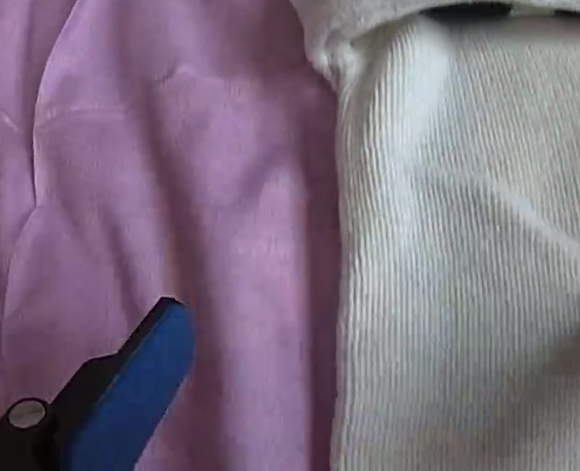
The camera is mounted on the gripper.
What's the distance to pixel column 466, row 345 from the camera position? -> Approx. 0.116 metres.
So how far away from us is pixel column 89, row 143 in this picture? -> Approx. 0.179 metres.
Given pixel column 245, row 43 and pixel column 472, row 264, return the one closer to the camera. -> Pixel column 472, row 264.
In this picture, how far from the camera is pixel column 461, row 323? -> Approx. 0.118 metres.
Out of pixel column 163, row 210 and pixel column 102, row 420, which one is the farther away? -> Pixel column 163, row 210.
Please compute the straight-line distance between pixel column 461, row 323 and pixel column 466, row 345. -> Approx. 0.006 metres.
